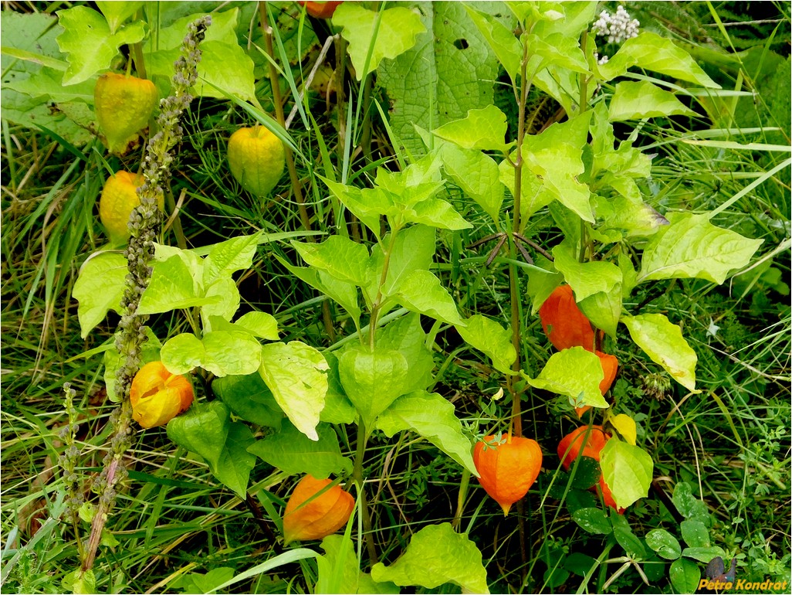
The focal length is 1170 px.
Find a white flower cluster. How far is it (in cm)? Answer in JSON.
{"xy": [616, 25], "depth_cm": 102.5}
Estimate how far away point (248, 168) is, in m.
0.854
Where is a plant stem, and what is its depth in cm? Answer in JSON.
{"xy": [140, 274], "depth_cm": 69.8}
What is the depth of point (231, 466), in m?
0.718
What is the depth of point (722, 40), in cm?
111.8
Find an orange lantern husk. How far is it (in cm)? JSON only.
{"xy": [508, 468], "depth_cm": 72.9}
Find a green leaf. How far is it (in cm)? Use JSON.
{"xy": [655, 59], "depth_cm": 73.7}
